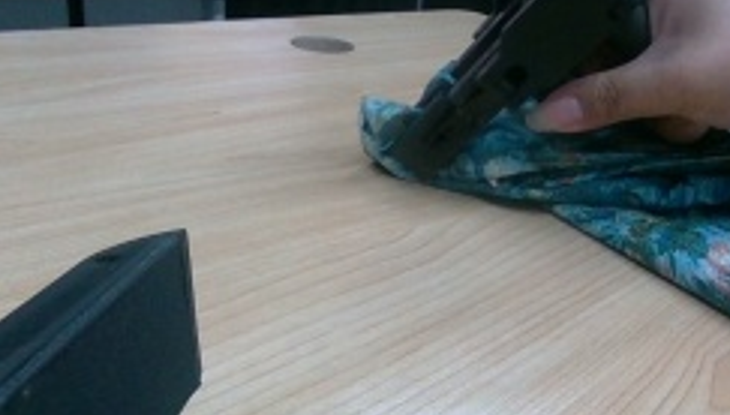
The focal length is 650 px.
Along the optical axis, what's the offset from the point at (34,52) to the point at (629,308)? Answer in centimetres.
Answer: Approx. -19.9 centimetres
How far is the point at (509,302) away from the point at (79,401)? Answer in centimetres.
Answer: Approx. 17.7 centimetres
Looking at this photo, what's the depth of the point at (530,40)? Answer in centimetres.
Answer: Approx. 23.9 centimetres
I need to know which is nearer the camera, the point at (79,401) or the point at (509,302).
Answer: The point at (79,401)
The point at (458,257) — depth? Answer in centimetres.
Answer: Approx. 25.0 centimetres
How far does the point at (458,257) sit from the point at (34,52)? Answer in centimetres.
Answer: Approx. 32.0 centimetres
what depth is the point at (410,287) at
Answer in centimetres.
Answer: Approx. 23.0 centimetres
